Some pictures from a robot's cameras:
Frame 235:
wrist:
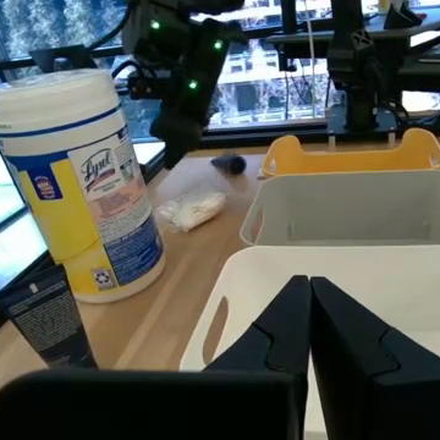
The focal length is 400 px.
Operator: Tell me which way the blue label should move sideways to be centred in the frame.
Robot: Right.
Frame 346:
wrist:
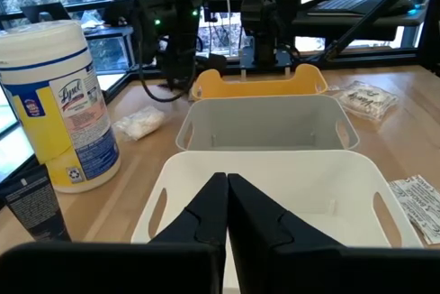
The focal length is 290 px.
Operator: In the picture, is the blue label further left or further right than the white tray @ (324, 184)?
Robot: Left.
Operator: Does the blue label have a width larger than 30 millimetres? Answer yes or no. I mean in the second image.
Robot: Yes.
